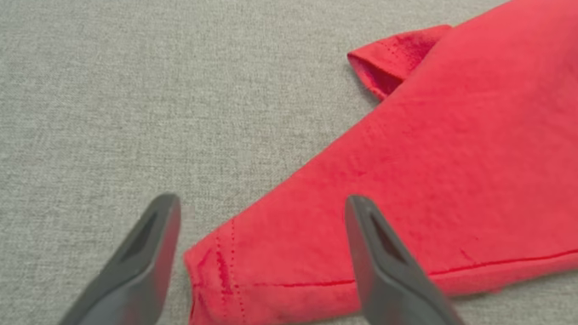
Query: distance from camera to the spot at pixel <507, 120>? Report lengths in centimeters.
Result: 17.9 centimeters
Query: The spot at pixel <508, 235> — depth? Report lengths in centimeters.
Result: 15.4 centimeters
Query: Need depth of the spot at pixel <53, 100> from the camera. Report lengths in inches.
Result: 7.0 inches
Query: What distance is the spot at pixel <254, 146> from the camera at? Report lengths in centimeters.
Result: 17.7 centimeters
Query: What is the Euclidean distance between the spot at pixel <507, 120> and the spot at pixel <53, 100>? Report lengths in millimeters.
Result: 194 millimeters
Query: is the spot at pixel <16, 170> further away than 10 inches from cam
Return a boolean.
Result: False
